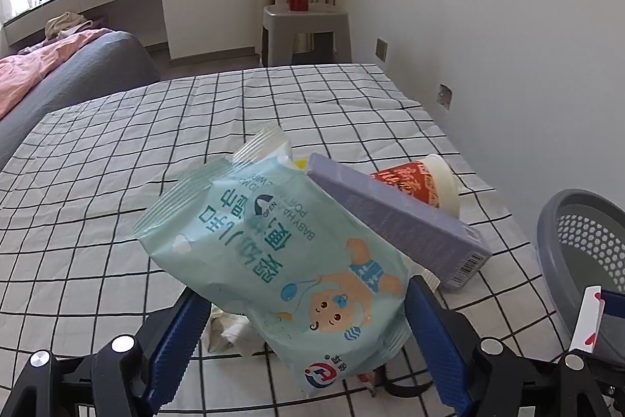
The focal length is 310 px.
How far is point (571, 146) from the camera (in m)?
0.460
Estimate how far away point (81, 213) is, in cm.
28.3
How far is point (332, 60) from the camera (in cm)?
106.1
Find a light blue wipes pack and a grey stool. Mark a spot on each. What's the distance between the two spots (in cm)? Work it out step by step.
Light blue wipes pack: at (244, 229), depth: about 9.5 cm
Grey stool: at (284, 24), depth: about 90.3 cm
Offset across the image: about 61.3 cm
Depth offset = 90.3 - 9.5 = 80.8 cm
Straight-line distance = sqrt(offset across the image^2 + depth offset^2) = sqrt(61.3^2 + 80.8^2) = 101.4 cm
